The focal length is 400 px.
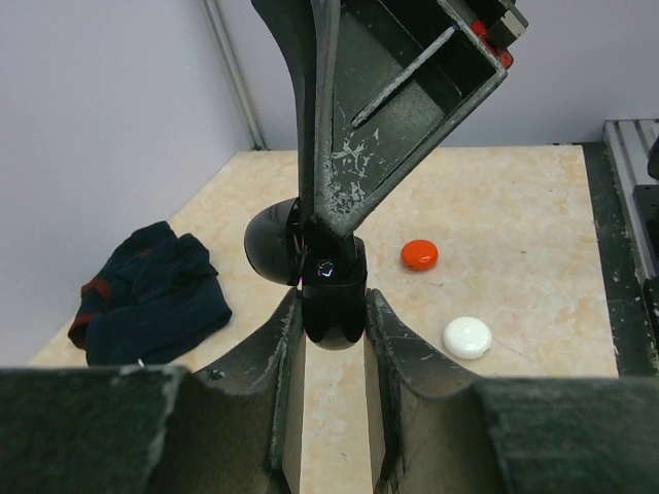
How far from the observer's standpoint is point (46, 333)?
1.886 ft

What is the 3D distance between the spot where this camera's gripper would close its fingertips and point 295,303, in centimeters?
2.4

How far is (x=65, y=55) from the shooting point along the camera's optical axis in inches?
22.12

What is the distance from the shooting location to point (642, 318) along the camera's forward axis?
1.375 feet

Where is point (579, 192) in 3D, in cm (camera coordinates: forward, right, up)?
(58.1, 35.6, 8.0)

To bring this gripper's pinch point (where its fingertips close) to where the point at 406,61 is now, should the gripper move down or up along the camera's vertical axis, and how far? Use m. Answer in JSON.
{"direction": "up", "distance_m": 0.083}

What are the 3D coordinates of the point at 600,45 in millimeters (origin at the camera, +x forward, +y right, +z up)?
(632, 423, 321)

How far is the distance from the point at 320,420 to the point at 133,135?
564 mm

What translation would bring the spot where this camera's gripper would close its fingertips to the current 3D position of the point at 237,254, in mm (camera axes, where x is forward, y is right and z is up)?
(492, -156, 8)

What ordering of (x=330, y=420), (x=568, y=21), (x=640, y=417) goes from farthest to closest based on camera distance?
(x=568, y=21)
(x=330, y=420)
(x=640, y=417)

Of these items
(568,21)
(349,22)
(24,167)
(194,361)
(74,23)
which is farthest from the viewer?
(568,21)

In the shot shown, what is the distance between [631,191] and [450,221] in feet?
0.814

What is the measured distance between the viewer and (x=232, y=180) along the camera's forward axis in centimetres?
84.0

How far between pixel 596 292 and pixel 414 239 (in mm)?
231

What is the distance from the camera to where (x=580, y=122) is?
716 millimetres

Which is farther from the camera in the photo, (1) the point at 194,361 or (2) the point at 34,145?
(2) the point at 34,145

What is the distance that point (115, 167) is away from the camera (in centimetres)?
65.5

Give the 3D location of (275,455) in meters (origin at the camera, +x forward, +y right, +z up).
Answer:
(0.073, -0.011, -0.038)

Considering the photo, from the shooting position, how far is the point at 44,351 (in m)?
0.563

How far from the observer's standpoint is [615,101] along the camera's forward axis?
67.6cm

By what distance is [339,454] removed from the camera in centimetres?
37.2

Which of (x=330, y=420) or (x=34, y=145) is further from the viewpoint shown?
(x=34, y=145)

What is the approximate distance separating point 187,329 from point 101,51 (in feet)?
1.485

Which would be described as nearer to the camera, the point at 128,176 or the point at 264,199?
the point at 128,176

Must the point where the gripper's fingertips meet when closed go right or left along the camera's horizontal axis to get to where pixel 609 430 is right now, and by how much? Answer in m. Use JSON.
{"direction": "right", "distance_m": 0.021}

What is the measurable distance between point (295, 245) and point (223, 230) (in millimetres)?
608

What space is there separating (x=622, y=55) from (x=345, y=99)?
0.725 metres
